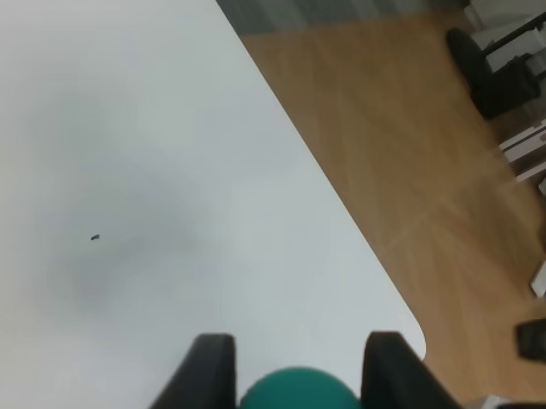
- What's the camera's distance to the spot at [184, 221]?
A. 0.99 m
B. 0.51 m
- B
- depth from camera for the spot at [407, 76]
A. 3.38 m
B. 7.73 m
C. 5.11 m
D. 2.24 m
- D
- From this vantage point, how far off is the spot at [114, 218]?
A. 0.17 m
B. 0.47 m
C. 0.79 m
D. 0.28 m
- B
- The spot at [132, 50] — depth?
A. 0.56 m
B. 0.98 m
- A
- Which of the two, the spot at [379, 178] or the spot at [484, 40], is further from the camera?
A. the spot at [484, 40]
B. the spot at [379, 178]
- A
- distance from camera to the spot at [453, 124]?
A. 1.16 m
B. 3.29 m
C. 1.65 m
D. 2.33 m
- D
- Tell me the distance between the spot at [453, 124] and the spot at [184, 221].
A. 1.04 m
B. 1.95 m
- B
